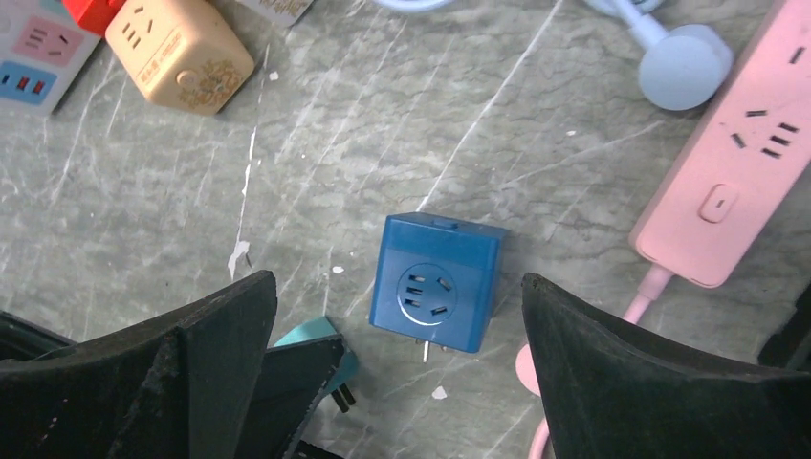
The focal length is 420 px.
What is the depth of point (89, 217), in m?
0.352
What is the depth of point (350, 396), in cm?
29.0
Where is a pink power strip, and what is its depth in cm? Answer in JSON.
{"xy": [744, 157], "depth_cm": 19.2}
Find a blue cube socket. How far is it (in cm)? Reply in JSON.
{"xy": [440, 252], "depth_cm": 20.4}
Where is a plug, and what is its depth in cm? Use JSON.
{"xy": [176, 45], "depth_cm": 24.1}
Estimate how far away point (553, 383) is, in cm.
11.4
